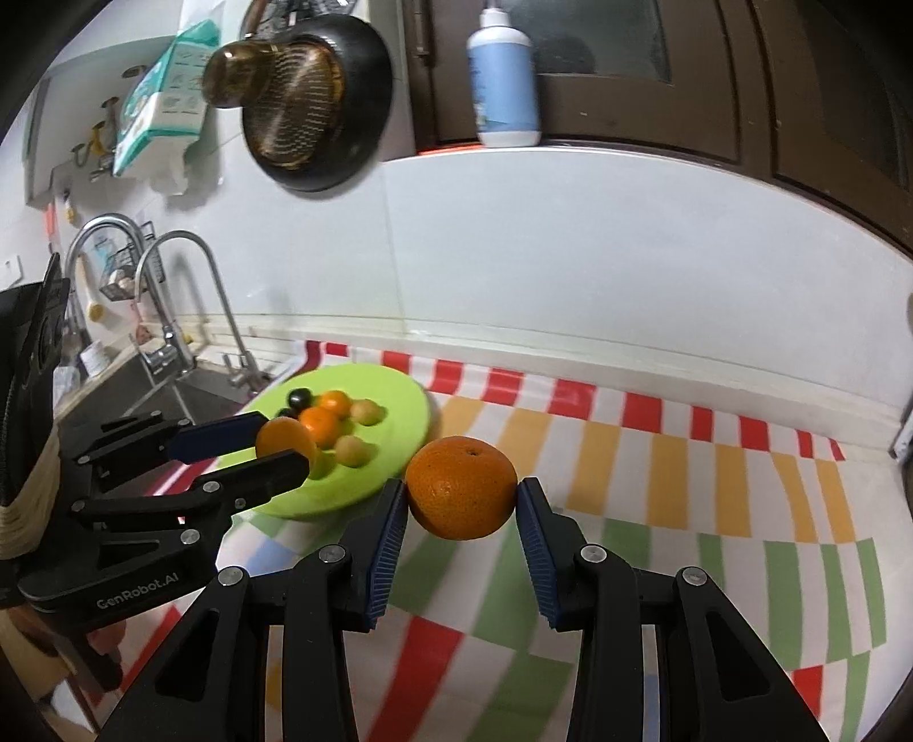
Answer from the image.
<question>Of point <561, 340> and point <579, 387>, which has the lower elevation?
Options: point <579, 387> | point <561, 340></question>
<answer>point <579, 387></answer>
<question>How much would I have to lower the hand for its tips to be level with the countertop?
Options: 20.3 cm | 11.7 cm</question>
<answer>11.7 cm</answer>
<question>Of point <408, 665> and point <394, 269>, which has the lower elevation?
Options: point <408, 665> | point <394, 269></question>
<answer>point <408, 665></answer>
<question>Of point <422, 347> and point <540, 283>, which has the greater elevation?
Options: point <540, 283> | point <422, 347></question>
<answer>point <540, 283></answer>
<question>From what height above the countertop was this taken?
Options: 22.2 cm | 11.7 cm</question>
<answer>22.2 cm</answer>
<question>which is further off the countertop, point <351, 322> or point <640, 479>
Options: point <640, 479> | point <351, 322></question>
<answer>point <351, 322></answer>
